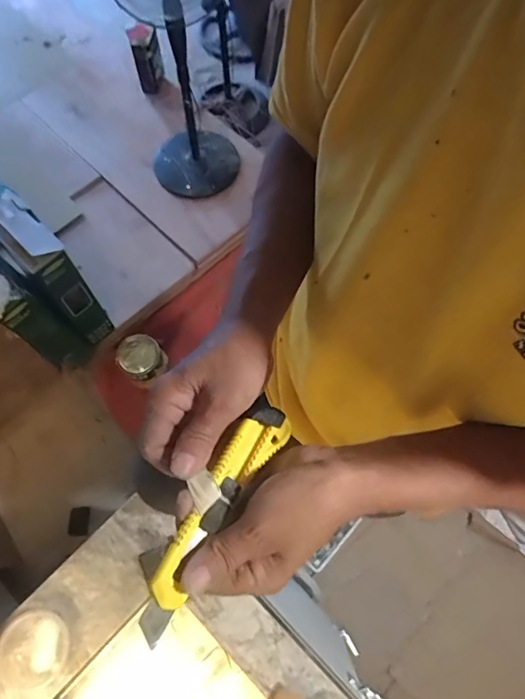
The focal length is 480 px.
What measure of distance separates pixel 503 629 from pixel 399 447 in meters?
1.72

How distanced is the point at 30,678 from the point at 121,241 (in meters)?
1.78

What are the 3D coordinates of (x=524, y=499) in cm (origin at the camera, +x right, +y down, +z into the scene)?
(18.3, 10.5, 33.2)

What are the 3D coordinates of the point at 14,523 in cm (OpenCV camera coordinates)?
(-94.8, 66.5, 181.6)

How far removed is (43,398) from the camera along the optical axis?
198.1 centimetres

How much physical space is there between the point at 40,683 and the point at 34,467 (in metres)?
1.28

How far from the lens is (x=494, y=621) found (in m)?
1.64

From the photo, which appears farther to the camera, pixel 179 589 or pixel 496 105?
pixel 179 589

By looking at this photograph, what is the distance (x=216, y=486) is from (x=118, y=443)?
1.95 metres

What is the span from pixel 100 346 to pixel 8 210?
2.039ft

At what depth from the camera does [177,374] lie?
0.33 metres

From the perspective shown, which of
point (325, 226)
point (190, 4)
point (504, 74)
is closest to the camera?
point (504, 74)

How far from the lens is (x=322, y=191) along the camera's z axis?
34.4 centimetres

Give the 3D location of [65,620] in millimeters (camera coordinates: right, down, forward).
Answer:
(-348, 477, 838)

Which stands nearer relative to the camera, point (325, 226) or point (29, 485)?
point (325, 226)

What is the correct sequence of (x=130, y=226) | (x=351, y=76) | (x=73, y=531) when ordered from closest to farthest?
(x=351, y=76), (x=73, y=531), (x=130, y=226)

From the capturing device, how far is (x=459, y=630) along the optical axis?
5.330 feet

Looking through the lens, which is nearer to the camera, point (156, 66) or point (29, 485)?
point (29, 485)

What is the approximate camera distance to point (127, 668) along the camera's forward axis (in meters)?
1.06

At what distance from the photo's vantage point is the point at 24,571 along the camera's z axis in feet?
5.73

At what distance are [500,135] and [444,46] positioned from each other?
0.04m

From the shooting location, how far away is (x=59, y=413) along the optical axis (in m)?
2.04

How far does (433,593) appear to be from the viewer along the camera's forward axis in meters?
1.65
